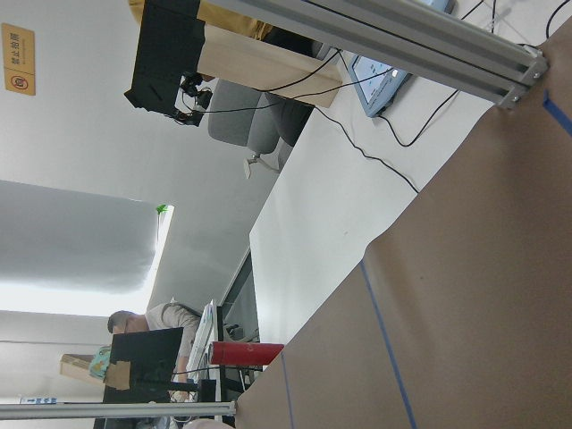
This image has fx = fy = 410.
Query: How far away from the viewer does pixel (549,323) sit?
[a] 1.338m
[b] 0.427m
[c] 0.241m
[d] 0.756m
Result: b
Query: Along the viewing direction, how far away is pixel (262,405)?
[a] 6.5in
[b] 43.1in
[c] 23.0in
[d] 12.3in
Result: b
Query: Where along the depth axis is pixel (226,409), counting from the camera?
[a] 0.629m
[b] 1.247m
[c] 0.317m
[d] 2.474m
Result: b
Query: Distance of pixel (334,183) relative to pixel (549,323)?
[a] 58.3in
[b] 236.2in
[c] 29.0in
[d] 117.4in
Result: c
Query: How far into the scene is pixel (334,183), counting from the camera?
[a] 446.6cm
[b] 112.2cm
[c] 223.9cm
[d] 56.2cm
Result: b
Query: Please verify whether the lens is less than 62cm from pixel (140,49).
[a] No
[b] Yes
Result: a
